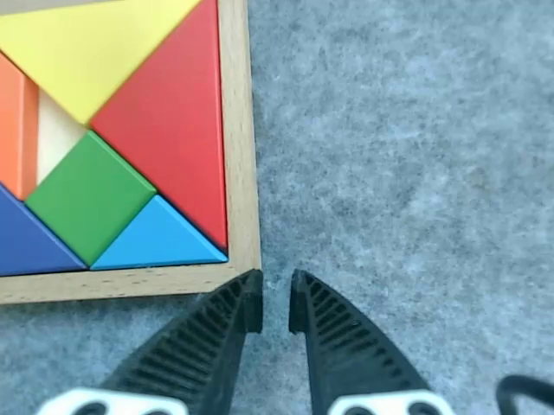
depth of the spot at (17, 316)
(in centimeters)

15 centimeters

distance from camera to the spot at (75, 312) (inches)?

6 inches

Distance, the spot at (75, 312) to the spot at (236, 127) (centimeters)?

9 centimeters

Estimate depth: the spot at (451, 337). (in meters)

0.13 meters

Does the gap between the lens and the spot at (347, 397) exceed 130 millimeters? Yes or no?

no

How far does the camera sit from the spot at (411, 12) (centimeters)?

15 centimeters

